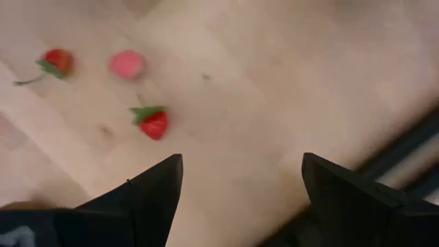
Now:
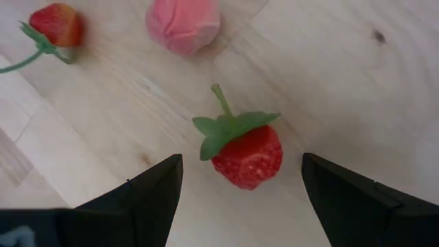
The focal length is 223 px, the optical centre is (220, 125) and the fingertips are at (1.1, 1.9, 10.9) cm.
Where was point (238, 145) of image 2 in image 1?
[149, 118]
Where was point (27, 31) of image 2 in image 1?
[41, 62]
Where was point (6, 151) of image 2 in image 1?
[5, 128]
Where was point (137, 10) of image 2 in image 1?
[101, 56]
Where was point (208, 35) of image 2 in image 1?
[137, 73]
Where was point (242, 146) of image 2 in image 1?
[150, 118]
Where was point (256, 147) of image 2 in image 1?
[156, 119]
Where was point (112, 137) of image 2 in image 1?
[85, 119]
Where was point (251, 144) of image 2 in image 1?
[154, 118]
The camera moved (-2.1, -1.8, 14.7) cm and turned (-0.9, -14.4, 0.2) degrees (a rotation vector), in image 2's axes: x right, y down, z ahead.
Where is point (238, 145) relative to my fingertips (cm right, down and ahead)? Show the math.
In image 1: (149, 118)
Lens distortion: small
Corrected for the turn = (149, 118) rotated by (0.9, 14.4, -0.2) degrees = (207, 115)
Parallax in x = 207 - 238 = -31 px
Pixels from centre = 207 - 220 = -13 px
Depth = (focal length × move right - pixels from centre × move ahead) / parallax = (223 × (-2.1) - (-13) × 14.7) / (-31) = (-468.3 - (-191.1)) / (-31) = -277.2 / (-31) = 8.9 cm
Right of the camera = (x - centre x) × depth / focal length = (238 - 220) × 8.9 / 223 = 0.7 cm
Down from the camera = (y - centre y) × depth / focal length = (145 - 125) × 8.9 / 223 = 0.8 cm
From the fingertips = (right, down, depth) - fingertips = (0.7, 0.8, 8.9) - (1.1, 1.9, 10.9) = (-0.4, -1.1, -2.0) cm
Between the fingers? maybe
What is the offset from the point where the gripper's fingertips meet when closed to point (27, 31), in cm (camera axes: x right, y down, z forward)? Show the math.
In image 1: (41, 62)
Lens distortion: small
Corrected for the turn = (41, 62) rotated by (0.9, 14.4, -0.2) degrees = (118, 68)
Parallax in x = 118 - 27 = 91 px
Pixels from centre = 118 - 220 = -102 px
Depth = (focal length × move right - pixels from centre × move ahead) / parallax = (223 × (-2.1) - (-102) × 14.7) / 91 = (-468.3 - (-1499.4)) / 91 = 1031.1 / 91 = 11.3 cm
Right of the camera = (x - centre x) × depth / focal length = (27 - 220) × 11.3 / 223 = -9.8 cm
Down from the camera = (y - centre y) × depth / focal length = (31 - 125) × 11.3 / 223 = -4.8 cm
From the fingertips = (right, down, depth) - fingertips = (-9.8, -4.8, 11.3) - (1.1, 1.9, 10.9) = (-10.9, -6.7, 0.4) cm
Between the fingers? no
